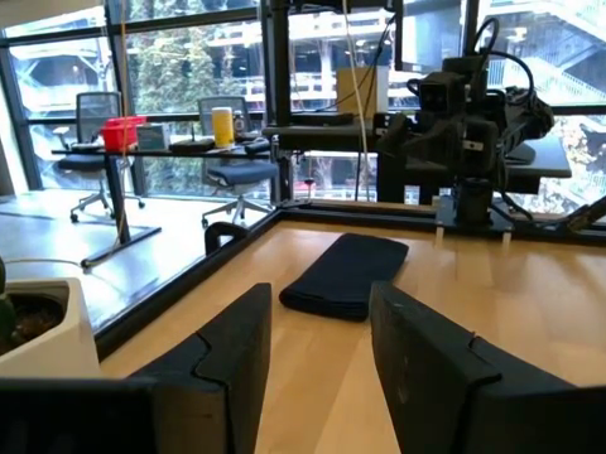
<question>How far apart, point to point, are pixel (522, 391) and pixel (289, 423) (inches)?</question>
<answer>approx. 12.0 inches</answer>
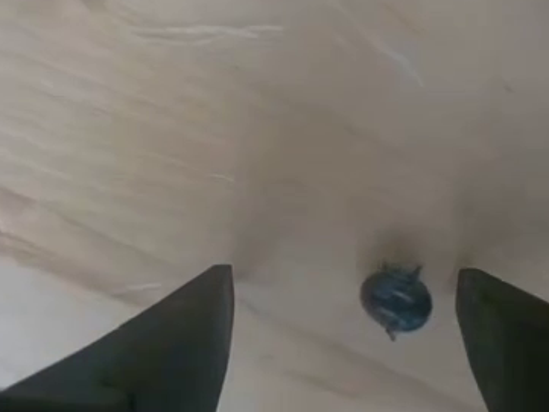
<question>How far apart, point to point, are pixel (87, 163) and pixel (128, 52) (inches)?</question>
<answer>approx. 1.0 inches</answer>
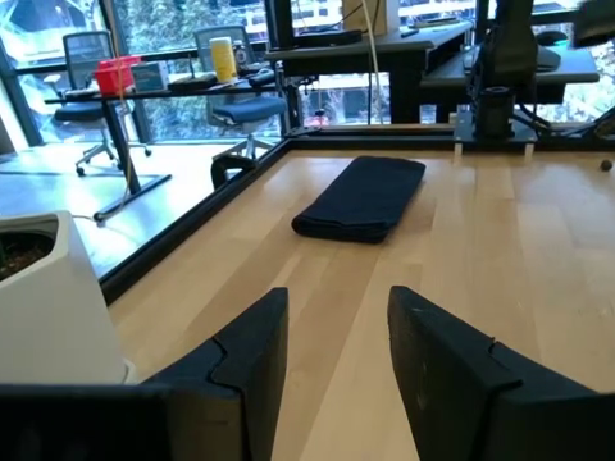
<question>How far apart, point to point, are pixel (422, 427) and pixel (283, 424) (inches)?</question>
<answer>approx. 8.1 inches</answer>
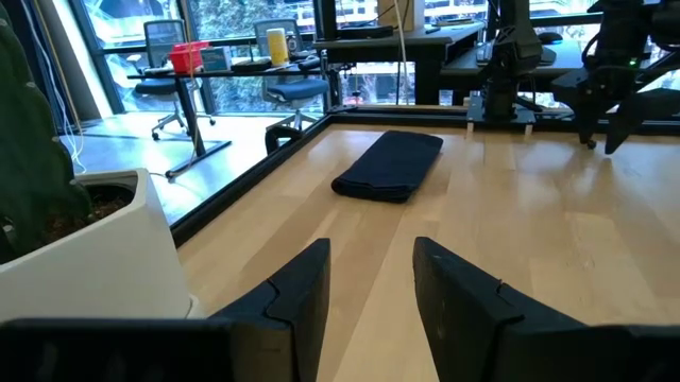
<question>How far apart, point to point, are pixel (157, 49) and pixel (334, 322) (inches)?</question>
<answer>approx. 139.7 inches</answer>
